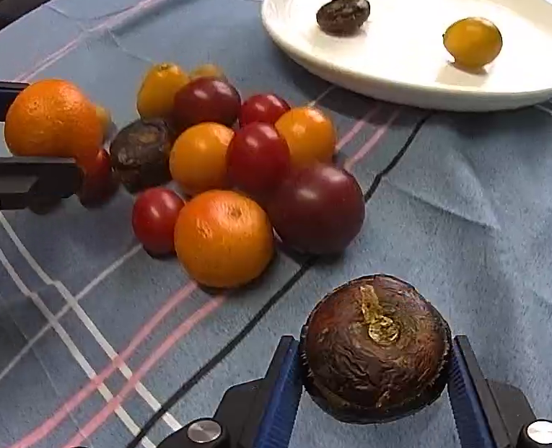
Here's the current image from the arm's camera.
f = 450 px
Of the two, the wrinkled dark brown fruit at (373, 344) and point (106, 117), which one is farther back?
I'd go with point (106, 117).
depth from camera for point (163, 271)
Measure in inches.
8 in or so.
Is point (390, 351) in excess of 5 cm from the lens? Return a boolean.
true
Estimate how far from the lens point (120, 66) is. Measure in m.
Close to 0.34 m.
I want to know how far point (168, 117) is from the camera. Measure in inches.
About 10 in from the camera.
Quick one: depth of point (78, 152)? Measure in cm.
Around 17 cm.
